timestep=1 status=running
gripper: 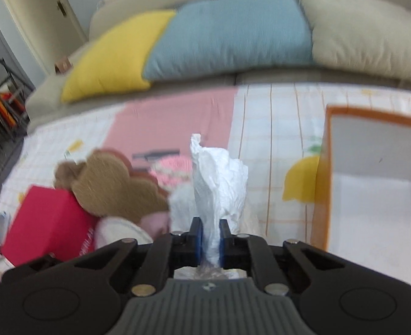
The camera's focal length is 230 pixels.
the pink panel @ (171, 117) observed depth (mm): 461
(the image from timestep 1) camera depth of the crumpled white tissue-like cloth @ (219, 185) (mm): 135
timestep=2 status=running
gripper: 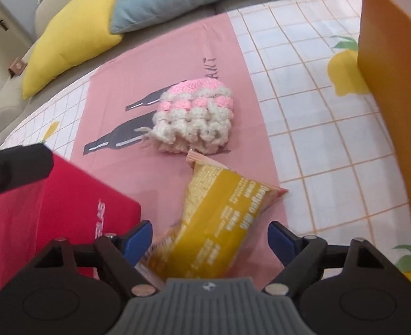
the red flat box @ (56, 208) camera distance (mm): 126
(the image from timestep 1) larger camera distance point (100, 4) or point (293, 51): point (100, 4)
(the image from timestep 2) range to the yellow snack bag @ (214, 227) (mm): 148
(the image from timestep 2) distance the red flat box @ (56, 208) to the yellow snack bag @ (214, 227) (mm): 108
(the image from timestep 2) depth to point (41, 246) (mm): 107
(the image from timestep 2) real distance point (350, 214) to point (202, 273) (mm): 128
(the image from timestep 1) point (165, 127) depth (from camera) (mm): 444
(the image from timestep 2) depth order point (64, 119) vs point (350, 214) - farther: point (64, 119)
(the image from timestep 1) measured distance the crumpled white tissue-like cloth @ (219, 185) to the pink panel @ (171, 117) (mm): 354
